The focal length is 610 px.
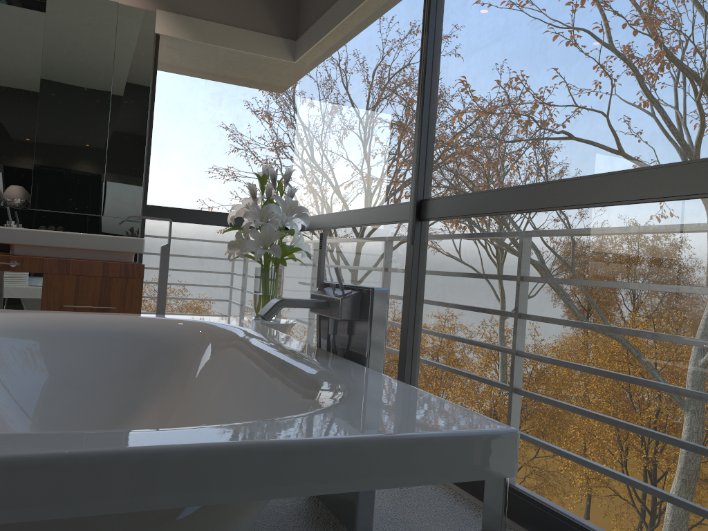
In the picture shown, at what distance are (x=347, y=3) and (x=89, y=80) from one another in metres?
1.64

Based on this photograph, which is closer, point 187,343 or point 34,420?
point 34,420

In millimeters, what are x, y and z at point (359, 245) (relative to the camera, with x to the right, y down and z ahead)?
(211, -513, 22055)

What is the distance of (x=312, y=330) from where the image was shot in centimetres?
758

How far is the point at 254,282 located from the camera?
304cm

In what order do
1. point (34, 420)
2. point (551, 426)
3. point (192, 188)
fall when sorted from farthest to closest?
1. point (551, 426)
2. point (192, 188)
3. point (34, 420)

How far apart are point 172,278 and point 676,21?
13538 millimetres

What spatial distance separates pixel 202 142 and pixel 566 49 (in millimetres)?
4263

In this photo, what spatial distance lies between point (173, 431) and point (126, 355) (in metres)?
1.66

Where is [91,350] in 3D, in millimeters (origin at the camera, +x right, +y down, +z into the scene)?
(-1028, 356, 2402)

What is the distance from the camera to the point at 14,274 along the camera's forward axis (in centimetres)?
324

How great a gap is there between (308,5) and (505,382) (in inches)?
1080

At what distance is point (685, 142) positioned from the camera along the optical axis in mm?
10416

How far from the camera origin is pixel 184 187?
253 inches

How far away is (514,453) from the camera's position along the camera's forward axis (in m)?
1.07

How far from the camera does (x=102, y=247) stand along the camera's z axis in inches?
135

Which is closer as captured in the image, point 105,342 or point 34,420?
point 34,420

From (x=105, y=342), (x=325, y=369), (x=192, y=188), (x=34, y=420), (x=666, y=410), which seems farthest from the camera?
(x=666, y=410)

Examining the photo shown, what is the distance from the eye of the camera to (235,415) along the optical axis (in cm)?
190

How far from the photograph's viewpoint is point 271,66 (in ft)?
33.2

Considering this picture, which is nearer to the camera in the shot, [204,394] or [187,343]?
[204,394]

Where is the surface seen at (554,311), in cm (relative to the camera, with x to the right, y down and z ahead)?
(100, 26, 306)

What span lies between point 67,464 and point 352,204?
4359mm
